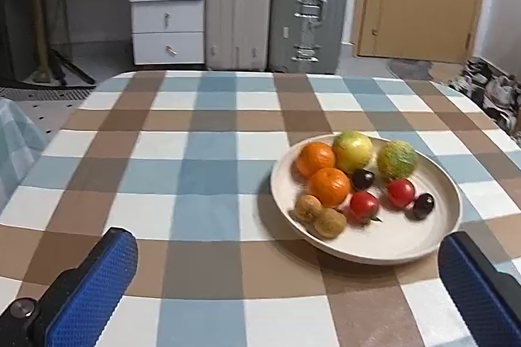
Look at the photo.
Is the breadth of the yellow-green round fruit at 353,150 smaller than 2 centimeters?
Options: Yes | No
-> No
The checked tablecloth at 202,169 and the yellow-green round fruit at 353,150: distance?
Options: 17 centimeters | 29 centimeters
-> 17 centimeters
